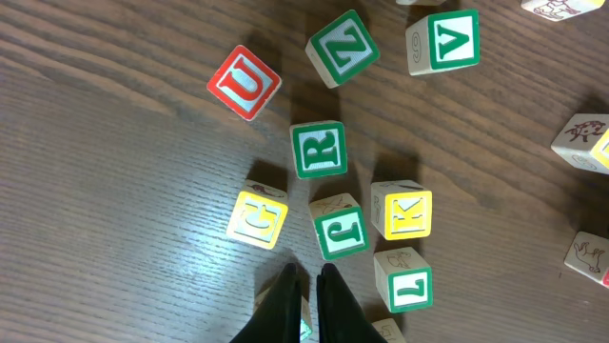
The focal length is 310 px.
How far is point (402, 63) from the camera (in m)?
0.20
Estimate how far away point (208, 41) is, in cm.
18.9
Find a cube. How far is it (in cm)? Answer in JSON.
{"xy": [442, 37], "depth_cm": 17.2}
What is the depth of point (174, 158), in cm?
20.0
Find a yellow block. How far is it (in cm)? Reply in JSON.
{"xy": [259, 213], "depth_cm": 18.2}
